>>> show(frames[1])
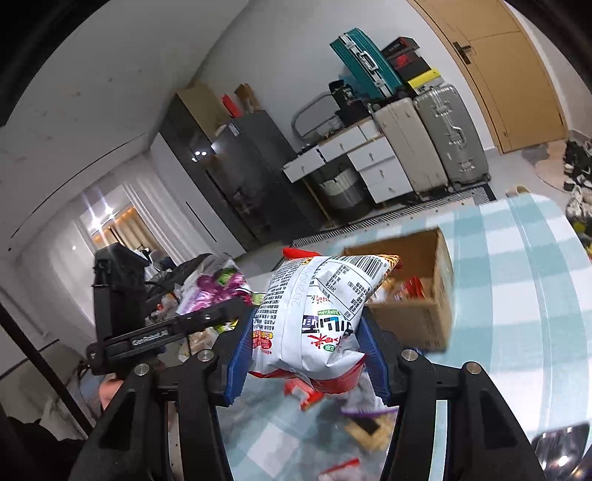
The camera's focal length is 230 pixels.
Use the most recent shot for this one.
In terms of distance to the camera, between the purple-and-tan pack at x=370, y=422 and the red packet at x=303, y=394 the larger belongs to the red packet.
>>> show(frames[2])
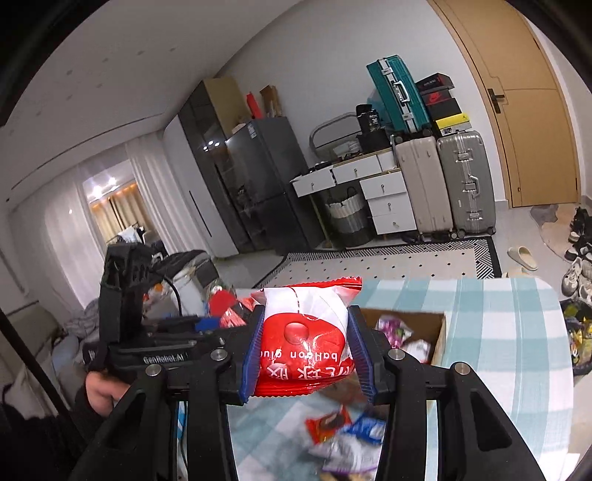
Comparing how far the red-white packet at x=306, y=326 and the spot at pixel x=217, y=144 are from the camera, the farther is the spot at pixel x=217, y=144.
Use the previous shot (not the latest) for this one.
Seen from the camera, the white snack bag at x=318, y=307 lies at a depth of 10.4cm.
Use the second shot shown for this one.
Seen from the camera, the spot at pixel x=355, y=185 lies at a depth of 217.2cm.
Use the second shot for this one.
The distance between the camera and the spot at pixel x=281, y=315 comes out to 11.2cm.
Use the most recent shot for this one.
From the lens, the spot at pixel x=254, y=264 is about 314.0cm away.
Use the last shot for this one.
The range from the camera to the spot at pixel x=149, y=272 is 15.9cm.
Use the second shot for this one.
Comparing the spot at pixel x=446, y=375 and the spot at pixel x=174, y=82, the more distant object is the spot at pixel x=174, y=82.
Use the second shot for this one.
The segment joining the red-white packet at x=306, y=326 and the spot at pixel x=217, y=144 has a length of 331.0cm.
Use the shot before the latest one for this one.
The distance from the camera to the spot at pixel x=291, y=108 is 234.6cm.
